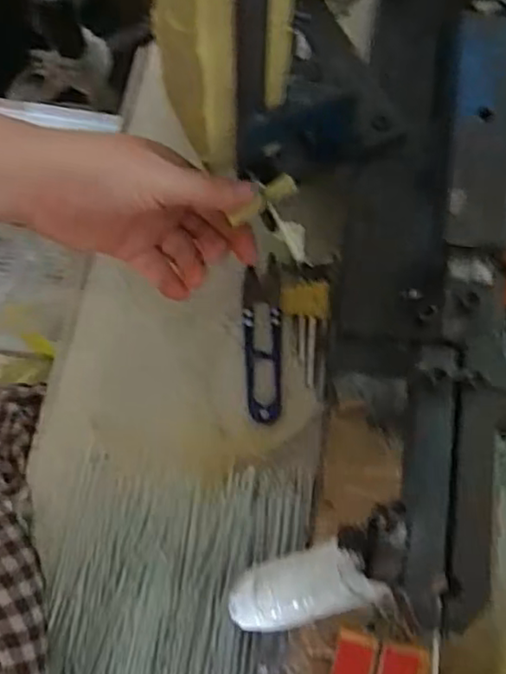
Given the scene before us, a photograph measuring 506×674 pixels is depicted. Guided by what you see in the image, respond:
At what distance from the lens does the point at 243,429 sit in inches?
15.93

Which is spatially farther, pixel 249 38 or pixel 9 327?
pixel 9 327

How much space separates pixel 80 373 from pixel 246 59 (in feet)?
0.757

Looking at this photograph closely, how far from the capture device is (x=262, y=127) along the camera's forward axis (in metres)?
0.342

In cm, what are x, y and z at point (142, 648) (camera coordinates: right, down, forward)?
(-6.2, 17.8, 36.1)

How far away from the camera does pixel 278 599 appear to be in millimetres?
284

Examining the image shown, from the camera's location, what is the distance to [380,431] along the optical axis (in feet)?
1.156

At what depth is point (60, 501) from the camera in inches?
15.75

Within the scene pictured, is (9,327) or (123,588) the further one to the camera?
(9,327)

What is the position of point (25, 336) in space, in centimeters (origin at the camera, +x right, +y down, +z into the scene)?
(-24.2, 0.1, 70.3)

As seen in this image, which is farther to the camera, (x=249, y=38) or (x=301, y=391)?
(x=301, y=391)

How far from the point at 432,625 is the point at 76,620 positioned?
0.229m

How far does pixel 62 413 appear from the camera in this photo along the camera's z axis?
417 millimetres

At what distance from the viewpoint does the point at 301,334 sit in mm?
421

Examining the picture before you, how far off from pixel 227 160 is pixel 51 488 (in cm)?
22.8

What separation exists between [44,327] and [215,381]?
1.191 ft

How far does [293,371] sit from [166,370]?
0.085m

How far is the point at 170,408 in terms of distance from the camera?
16.23 inches

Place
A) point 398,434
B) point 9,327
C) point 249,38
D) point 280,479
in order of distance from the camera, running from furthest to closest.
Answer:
point 9,327 → point 280,479 → point 398,434 → point 249,38

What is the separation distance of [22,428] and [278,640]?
0.220m

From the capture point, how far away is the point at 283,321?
1.403 ft

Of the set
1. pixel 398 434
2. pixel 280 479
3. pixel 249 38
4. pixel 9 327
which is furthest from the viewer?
pixel 9 327

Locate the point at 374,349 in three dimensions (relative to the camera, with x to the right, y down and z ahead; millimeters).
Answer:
(74, 8, 373)
